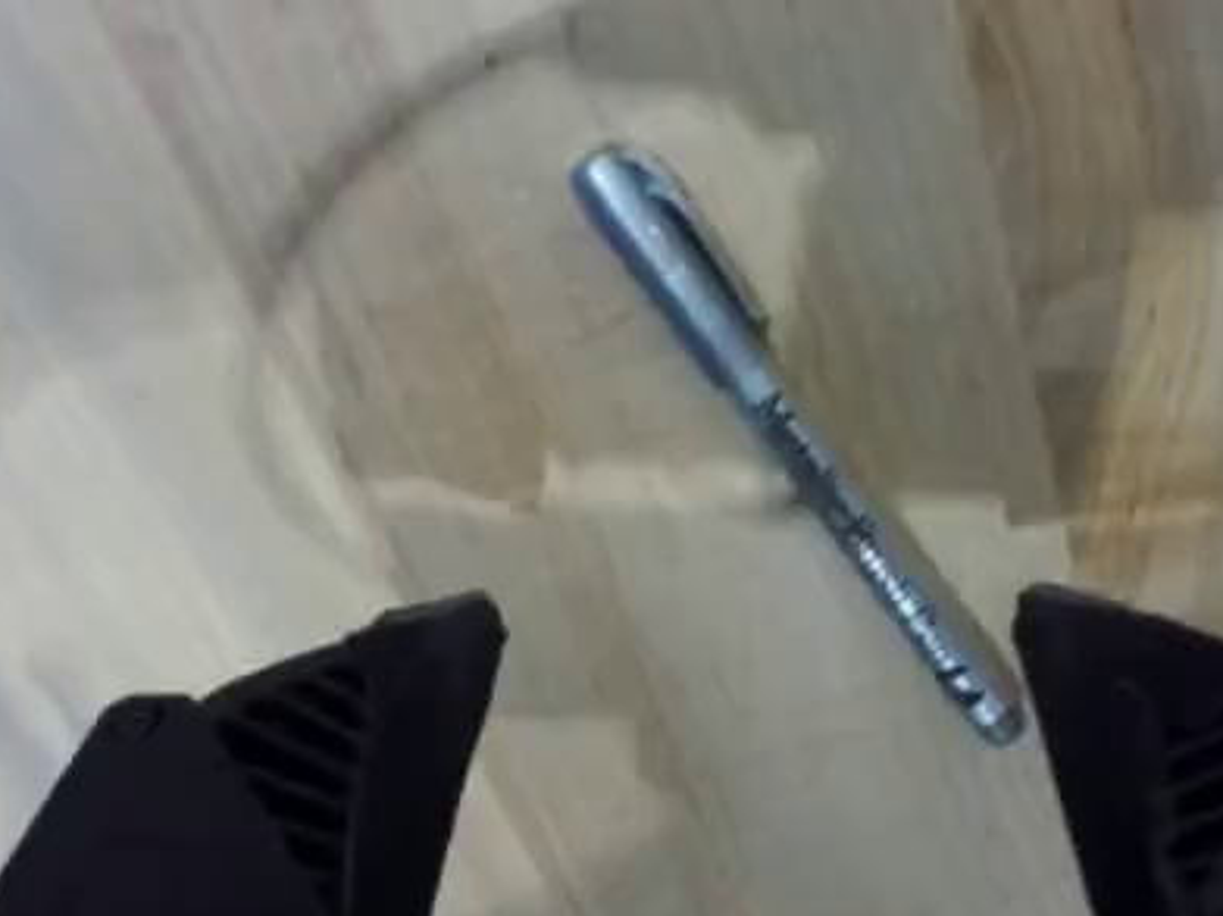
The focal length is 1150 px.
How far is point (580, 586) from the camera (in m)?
0.24
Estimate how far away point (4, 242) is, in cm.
21.0
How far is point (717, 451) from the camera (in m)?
0.22
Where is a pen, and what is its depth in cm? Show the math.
Pixel: (792, 439)
Endpoints: (595, 150), (1025, 723)
Size in pixels = √((1025 − 595)² + (723 − 150)²) = 716 px
Physical size ≈ 14.0 cm
Depth = focal length × physical size / size in pixels = 1150 × 14.0 / 716 = 22.5 cm
